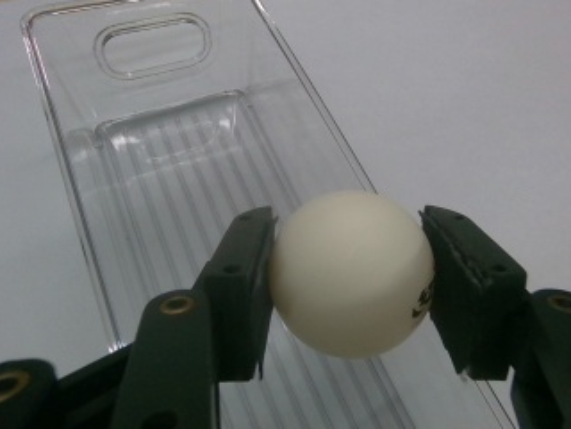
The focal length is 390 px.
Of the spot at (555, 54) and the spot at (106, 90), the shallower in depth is the spot at (106, 90).
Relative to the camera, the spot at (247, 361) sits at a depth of 7.8 cm.
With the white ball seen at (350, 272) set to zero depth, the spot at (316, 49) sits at 20.7 cm.
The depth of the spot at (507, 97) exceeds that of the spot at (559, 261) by 5.2 cm.
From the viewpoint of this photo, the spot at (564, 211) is 23.9 cm away.
